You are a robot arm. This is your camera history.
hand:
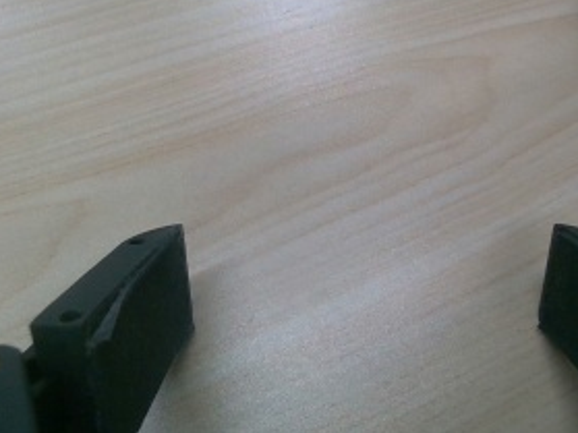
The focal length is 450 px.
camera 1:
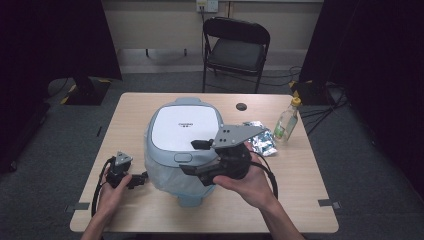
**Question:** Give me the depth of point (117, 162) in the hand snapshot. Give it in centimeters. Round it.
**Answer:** Roughly 14 cm.

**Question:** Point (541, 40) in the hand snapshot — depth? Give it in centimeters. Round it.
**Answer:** Roughly 16 cm.

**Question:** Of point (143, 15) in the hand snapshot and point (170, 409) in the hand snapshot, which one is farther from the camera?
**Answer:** Point (143, 15) in the hand snapshot.

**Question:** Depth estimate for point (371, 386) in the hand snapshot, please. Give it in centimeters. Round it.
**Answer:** Roughly 11 cm.

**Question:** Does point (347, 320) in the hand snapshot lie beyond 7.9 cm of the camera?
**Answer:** Yes.

